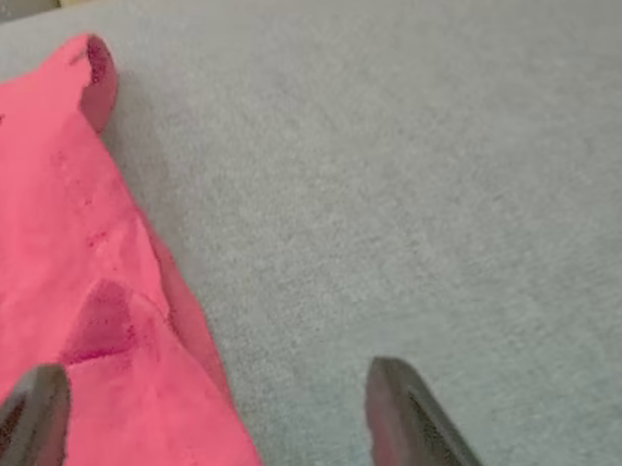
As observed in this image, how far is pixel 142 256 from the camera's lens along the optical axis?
0.193 meters

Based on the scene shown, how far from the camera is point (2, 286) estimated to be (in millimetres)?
196

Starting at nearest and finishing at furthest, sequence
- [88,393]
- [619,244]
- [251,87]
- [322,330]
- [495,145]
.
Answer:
1. [88,393]
2. [322,330]
3. [619,244]
4. [495,145]
5. [251,87]

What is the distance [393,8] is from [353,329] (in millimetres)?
182

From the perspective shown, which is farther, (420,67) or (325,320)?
(420,67)

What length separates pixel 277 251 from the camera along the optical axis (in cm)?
21.2

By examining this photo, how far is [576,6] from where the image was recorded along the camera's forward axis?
1.074 feet

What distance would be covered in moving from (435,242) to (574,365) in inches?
2.00

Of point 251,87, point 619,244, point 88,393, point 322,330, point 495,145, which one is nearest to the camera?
point 88,393

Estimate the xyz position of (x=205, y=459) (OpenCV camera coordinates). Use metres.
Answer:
(-0.020, 0.044, 0.139)

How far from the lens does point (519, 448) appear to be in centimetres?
16.7

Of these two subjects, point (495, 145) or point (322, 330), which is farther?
point (495, 145)

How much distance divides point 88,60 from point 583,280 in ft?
0.565

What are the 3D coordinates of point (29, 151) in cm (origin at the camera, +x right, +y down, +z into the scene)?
(-9.0, -2.6, 23.0)

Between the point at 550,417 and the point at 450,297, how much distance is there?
0.041 m

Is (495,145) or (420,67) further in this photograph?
(420,67)

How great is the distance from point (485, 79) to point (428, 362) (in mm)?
131

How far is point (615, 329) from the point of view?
192 millimetres

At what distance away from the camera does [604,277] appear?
0.674 ft

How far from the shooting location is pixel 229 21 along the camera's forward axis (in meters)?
0.331

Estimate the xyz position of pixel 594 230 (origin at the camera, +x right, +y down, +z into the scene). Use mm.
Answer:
(78, 0, 219)

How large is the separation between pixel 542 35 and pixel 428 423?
244 millimetres

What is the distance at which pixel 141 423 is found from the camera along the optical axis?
0.148 meters
